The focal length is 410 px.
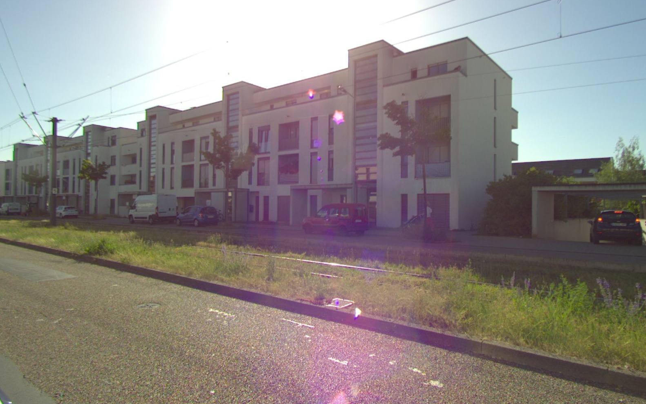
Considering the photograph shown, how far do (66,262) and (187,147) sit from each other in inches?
1486

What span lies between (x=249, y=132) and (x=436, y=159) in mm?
18377

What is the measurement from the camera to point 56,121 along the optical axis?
27.5m

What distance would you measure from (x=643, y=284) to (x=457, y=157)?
59.7 feet

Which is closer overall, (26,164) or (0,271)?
(0,271)

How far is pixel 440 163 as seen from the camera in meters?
26.3

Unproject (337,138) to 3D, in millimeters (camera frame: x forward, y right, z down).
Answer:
(31629, 1083, -4762)

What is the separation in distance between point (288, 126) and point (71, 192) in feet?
153

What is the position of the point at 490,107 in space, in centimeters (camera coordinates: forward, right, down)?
(3052, 1256, -689)

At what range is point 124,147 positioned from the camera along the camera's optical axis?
58.1m

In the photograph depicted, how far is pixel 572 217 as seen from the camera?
2547cm

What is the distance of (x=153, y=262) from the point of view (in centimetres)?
880

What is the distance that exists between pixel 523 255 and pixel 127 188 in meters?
54.7

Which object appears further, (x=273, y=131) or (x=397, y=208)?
(x=273, y=131)

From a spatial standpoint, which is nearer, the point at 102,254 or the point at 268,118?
the point at 102,254

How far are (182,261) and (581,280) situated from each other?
28.8 ft

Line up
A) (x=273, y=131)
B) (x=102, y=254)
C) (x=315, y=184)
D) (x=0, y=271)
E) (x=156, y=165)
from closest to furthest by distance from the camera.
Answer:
1. (x=0, y=271)
2. (x=102, y=254)
3. (x=315, y=184)
4. (x=273, y=131)
5. (x=156, y=165)

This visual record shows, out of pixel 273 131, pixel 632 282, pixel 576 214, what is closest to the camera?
pixel 632 282

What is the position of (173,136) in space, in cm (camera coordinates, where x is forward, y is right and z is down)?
(4673, -1720, -738)

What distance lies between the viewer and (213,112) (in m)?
44.2

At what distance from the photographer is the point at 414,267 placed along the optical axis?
9.96m

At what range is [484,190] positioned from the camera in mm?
29241

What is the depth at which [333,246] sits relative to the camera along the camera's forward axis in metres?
15.9
